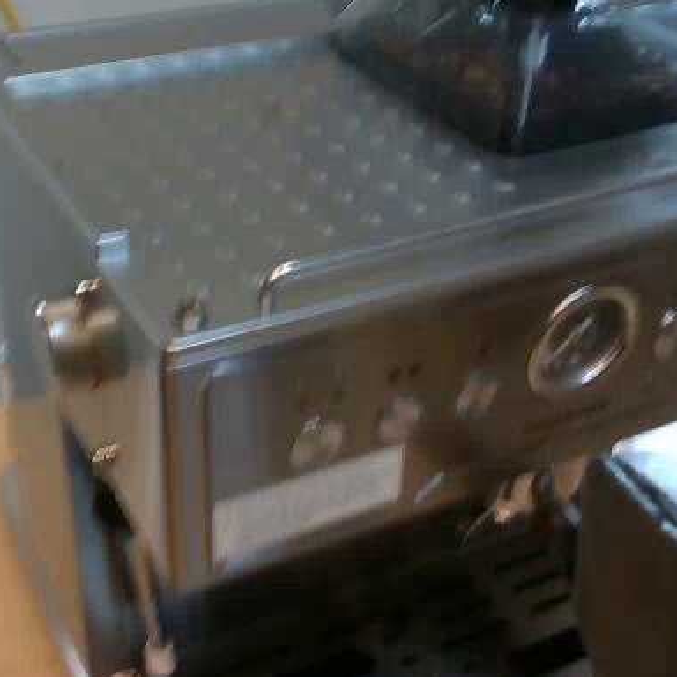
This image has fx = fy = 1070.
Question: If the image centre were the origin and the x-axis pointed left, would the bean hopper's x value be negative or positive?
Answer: negative

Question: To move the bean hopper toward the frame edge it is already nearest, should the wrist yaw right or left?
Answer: left

